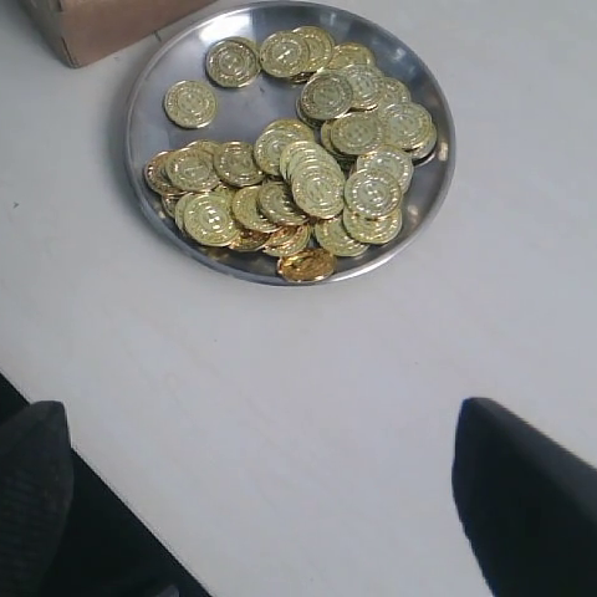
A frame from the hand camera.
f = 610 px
Find how much the plate at column 142, row 93 is above or below the end effector axis, per the wrist camera.
Answer:
The plate at column 142, row 93 is 4.4 cm up.
Find how much the box at column 92, row 25 is above or below the end effector axis, per the wrist camera.
Answer:
The box at column 92, row 25 is 8.5 cm up.
Lateral shift needed to align the end effector with the plate at column 142, row 93?
Answer:
7.3 cm to the left, approximately.
Whether the box at column 92, row 25 is to the gripper's right.
Answer:
nope
What's the depth to the plate at column 142, row 93?
Answer:
Depth: 39.7 cm.
Ignoring left-right and up-down, how far ahead of the fingers along the gripper's pointing direction is the box at column 92, row 25?
Answer:
32.2 cm.
